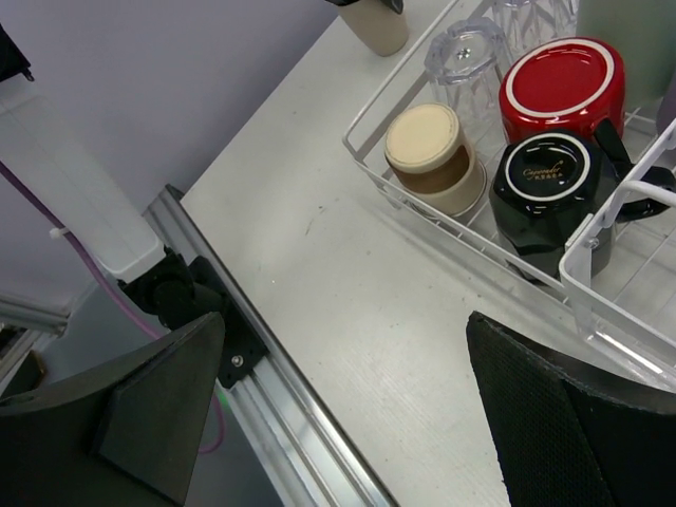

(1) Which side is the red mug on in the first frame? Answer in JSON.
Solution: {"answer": "right"}
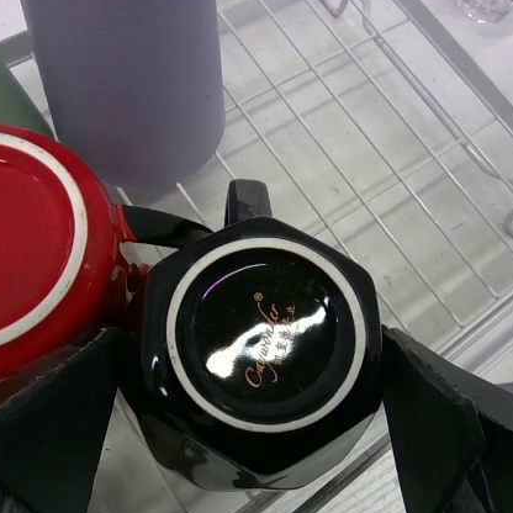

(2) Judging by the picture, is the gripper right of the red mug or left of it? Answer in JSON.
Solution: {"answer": "right"}
